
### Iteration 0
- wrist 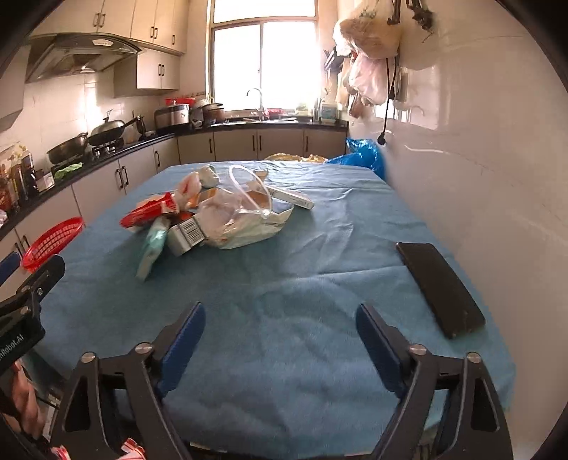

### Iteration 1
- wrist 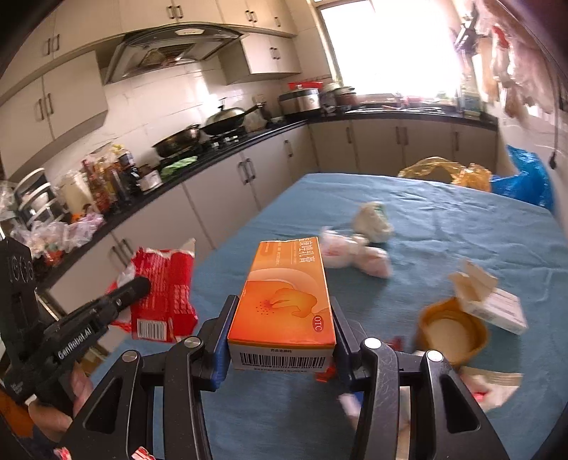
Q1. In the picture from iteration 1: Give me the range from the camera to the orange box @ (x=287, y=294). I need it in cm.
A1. 10.7

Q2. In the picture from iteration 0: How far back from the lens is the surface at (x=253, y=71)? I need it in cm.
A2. 171.4


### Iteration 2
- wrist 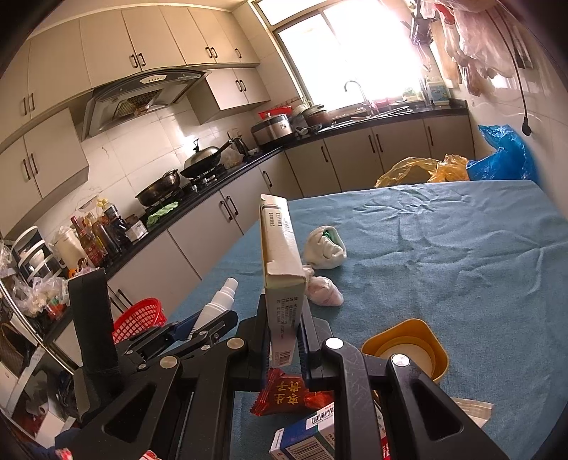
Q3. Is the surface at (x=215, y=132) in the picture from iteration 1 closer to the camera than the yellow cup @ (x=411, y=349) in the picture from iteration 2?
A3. Nope.

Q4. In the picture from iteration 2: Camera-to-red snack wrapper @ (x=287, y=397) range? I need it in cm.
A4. 14.1


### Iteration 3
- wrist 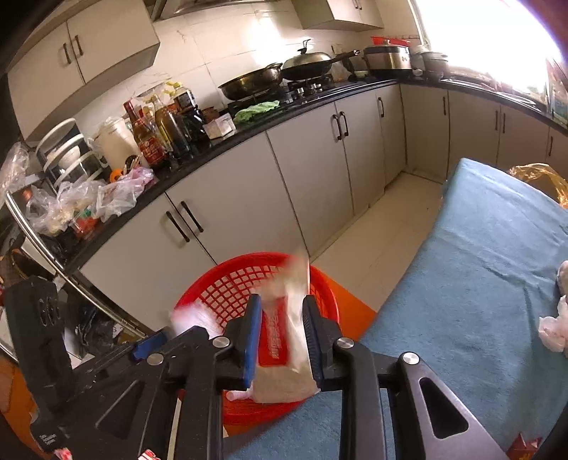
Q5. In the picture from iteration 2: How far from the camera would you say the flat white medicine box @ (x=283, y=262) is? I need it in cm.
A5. 7.4

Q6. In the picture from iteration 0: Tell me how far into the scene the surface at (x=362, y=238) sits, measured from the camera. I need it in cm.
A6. 30.8

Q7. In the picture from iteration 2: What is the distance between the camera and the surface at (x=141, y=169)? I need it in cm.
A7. 125.3

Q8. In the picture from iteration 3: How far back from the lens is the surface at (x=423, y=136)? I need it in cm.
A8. 114.9

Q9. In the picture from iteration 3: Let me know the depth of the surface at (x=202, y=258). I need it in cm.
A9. 74.3

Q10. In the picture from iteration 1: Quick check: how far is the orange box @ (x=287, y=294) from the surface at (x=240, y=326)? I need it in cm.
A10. 3.0

